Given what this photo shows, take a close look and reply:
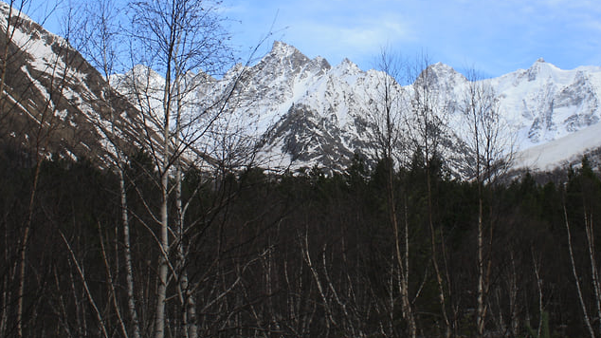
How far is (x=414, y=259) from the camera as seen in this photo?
1379cm

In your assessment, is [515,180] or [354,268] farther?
[515,180]

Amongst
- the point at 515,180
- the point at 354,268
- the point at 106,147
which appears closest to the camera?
the point at 106,147

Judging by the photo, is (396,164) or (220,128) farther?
(396,164)

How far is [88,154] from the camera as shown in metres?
6.28

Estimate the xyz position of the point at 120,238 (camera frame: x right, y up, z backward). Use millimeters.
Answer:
(-3197, -1237, -9475)

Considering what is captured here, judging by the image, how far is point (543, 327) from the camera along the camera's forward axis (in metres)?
8.71

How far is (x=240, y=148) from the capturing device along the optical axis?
192 inches

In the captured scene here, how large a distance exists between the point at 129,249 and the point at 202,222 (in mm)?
1786

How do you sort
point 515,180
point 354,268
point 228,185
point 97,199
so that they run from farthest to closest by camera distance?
point 515,180 → point 354,268 → point 97,199 → point 228,185

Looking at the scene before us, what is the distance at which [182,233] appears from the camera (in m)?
4.84

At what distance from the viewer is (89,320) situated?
14945mm

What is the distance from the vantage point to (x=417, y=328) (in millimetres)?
8891

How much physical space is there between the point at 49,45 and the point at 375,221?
6.67 meters

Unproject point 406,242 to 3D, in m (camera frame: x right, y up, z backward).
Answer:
(1.85, -1.27, -8.50)

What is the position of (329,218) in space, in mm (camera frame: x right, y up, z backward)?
(971, -1588, -16009)

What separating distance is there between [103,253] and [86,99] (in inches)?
63.1

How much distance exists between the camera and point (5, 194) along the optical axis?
7.36 metres

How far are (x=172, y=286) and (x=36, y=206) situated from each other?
1764 mm

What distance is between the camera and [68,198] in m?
8.56

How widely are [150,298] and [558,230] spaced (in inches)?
1103

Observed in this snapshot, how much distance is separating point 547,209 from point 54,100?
33575mm

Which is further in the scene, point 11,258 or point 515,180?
point 515,180
